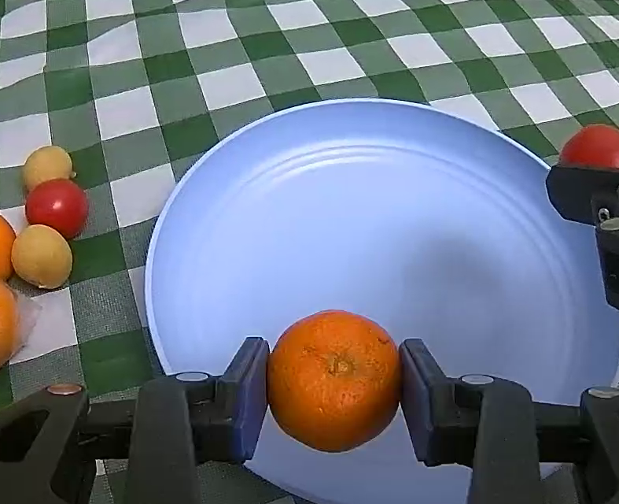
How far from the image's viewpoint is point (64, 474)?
0.074 m

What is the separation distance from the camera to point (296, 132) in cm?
27.5

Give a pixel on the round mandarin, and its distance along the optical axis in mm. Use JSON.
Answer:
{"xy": [334, 380], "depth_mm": 135}

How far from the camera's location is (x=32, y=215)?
9.54 inches

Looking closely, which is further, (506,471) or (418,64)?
(418,64)

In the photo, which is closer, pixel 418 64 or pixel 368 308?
pixel 368 308

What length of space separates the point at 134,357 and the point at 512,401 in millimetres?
165

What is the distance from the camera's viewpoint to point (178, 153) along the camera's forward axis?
289 mm

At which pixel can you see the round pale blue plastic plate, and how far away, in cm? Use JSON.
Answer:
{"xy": [354, 205], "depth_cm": 27.0}

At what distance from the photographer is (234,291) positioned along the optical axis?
23.9 centimetres

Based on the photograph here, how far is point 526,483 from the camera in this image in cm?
6.8

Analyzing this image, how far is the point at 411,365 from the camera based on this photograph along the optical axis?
127mm

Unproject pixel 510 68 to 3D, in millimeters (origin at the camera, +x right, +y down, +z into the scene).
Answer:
(129, -117, 348)

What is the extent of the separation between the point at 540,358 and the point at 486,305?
1.32 inches

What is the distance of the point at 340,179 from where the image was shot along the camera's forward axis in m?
0.276

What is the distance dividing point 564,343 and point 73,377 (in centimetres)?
20.0

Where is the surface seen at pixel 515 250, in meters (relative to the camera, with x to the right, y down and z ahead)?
(0.095, 0.000, 0.259)

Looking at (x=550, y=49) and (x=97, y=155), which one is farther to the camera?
(x=550, y=49)

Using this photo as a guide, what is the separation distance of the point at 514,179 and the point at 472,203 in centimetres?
2.5
